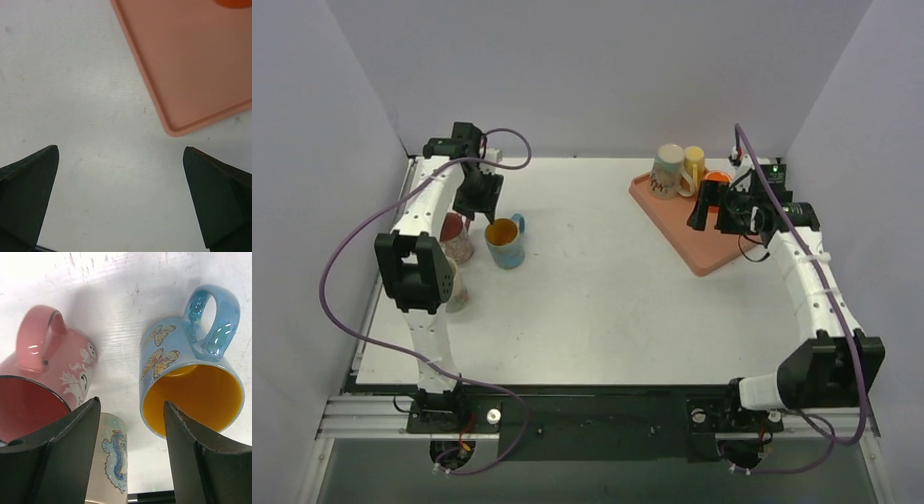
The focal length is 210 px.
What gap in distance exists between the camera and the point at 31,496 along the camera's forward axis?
0.064m

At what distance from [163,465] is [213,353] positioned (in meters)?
0.312

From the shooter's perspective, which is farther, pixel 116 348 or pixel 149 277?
pixel 116 348

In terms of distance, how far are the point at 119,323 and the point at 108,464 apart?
0.170m

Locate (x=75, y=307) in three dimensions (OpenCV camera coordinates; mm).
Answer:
(-58, -81, 241)

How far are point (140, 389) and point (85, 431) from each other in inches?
2.80

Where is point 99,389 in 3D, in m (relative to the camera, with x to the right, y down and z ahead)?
(-0.038, 0.017, 0.304)

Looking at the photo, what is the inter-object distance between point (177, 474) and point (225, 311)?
0.366ft

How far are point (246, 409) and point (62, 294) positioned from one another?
304mm

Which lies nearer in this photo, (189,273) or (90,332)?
(189,273)

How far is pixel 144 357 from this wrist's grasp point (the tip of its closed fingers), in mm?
60

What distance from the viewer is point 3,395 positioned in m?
0.181

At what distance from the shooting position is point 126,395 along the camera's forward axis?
1.003 ft

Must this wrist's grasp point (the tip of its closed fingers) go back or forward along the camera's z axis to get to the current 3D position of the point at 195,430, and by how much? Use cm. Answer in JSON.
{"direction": "back", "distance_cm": 6.3}

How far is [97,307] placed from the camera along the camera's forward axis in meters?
0.239

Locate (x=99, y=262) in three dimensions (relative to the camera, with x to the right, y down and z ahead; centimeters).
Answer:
(-2.8, -11.9, 21.4)

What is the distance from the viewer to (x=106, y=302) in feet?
0.773

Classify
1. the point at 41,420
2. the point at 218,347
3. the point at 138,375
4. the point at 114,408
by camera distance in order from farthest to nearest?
the point at 114,408, the point at 138,375, the point at 41,420, the point at 218,347

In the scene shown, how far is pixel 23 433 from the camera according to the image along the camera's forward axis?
198 millimetres

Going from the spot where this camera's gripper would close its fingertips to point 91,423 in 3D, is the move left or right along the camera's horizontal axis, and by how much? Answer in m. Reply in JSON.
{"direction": "left", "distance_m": 0.024}

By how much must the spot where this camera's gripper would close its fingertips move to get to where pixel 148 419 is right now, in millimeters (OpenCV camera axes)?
(17, 18, 31)

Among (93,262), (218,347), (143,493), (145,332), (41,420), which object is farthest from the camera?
(143,493)

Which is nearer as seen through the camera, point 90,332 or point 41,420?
point 41,420

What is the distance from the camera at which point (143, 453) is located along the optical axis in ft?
1.242

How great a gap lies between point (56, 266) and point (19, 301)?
0.061 m

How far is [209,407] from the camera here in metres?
0.199

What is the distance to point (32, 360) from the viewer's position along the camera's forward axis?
0.156 metres
